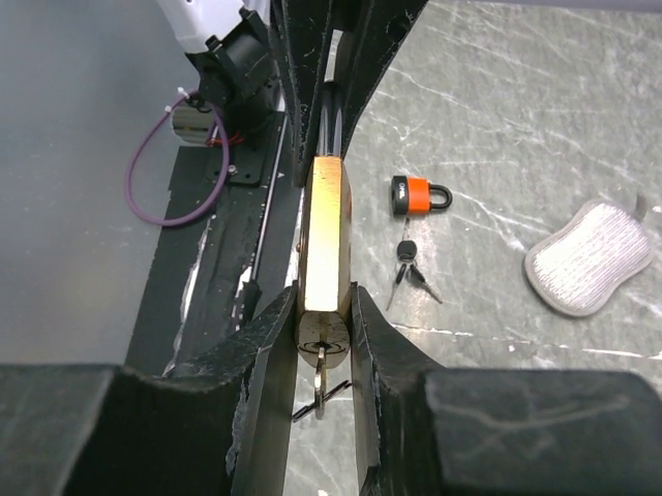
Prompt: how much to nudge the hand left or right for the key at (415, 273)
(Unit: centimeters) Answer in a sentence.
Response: For the fingers to line up with the key at (415, 273), the hand should shift 9.0 centimetres right.

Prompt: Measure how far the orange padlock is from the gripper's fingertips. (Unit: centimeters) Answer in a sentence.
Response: The separation between the fingertips and the orange padlock measures 34.9 centimetres.

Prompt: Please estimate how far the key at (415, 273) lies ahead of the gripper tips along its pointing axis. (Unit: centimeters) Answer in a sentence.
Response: Counting only the direction the gripper points, the key at (415, 273) is ahead of the jaw tips by 18.9 centimetres.

